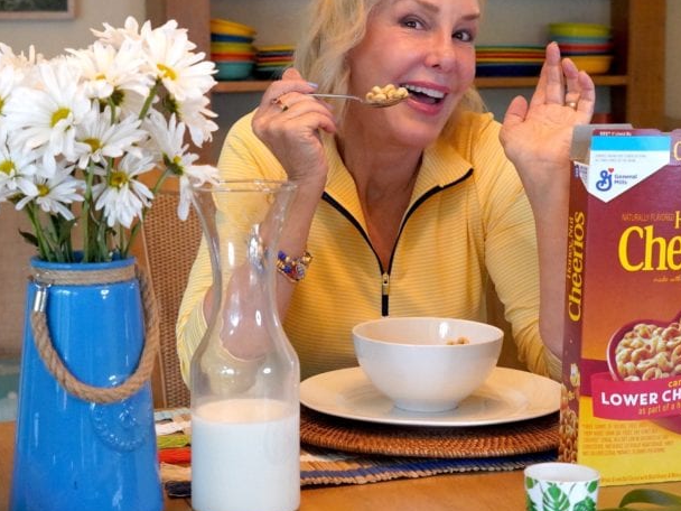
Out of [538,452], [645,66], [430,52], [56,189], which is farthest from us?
[645,66]

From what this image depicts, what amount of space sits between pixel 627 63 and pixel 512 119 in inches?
79.1

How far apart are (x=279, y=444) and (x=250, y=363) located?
0.07 meters

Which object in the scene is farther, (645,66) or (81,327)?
(645,66)

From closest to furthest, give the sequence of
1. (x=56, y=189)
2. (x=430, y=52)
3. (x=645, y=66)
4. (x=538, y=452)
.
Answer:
(x=56, y=189) < (x=538, y=452) < (x=430, y=52) < (x=645, y=66)

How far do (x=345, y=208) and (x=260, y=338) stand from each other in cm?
79

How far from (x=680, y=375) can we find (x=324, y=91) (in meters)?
0.93

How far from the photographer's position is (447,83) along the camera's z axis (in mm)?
1925

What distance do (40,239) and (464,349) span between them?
1.50 ft

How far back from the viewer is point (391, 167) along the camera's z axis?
201 centimetres

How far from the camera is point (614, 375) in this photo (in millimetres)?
1215

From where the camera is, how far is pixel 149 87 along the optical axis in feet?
3.47

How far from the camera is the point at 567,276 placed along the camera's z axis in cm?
125

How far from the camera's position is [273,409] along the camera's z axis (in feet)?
3.76

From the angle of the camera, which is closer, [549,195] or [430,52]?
[549,195]

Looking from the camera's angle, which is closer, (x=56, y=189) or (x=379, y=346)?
(x=56, y=189)

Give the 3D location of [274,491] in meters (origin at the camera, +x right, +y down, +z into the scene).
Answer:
(-0.06, 0.20, 1.13)

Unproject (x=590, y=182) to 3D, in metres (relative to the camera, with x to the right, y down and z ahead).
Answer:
(0.23, -0.07, 1.20)

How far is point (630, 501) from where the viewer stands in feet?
3.73

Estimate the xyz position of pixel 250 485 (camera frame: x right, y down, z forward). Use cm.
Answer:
(-8, 20, 113)

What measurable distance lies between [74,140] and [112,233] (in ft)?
0.40

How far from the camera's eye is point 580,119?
166cm

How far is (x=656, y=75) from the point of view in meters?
3.56
